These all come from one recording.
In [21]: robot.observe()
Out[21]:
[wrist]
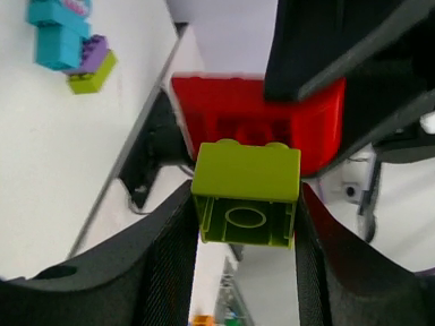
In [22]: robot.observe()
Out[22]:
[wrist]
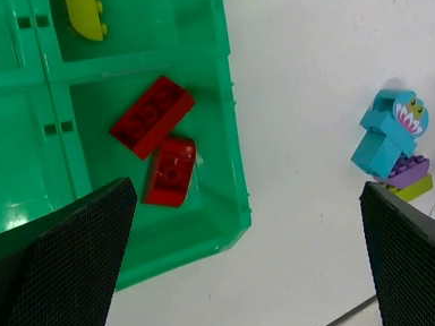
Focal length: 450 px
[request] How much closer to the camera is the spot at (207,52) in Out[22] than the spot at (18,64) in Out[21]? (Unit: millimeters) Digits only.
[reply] 153
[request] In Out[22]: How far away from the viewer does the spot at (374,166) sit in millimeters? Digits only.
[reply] 461
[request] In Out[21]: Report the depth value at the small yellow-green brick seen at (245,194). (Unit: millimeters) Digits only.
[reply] 128
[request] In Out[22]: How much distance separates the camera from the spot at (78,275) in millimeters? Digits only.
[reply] 114
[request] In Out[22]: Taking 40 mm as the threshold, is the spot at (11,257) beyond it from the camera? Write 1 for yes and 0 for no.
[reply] 1
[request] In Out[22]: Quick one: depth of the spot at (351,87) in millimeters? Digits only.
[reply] 465
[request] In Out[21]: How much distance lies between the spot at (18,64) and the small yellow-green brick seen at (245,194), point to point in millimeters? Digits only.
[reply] 399
